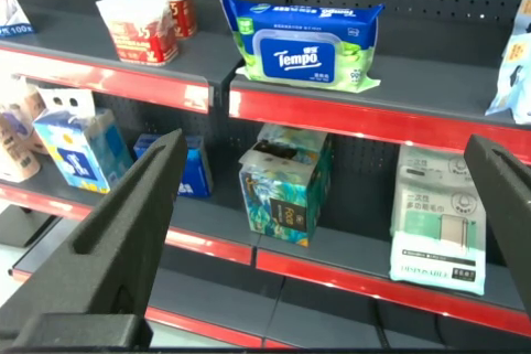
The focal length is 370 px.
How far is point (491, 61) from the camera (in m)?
0.55
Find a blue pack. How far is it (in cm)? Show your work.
Location: (305, 44)
Edge pixels: (298, 85), (302, 6)
Apparent size = √((302 − 298)² + (85 − 6)²) = 79 px
Physical size ≈ 9.6 cm
Distance from the camera = focal length × physical size / apparent size = 370 × 9.6 / 79 = 45.0 cm
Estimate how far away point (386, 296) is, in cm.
70.9
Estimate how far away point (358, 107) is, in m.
0.46
